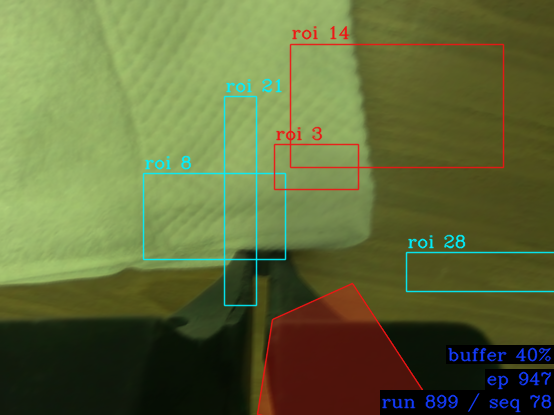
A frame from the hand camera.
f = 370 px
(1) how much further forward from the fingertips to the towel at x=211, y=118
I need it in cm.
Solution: 1.1 cm.
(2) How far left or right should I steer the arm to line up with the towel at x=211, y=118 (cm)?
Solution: 1.5 cm left.
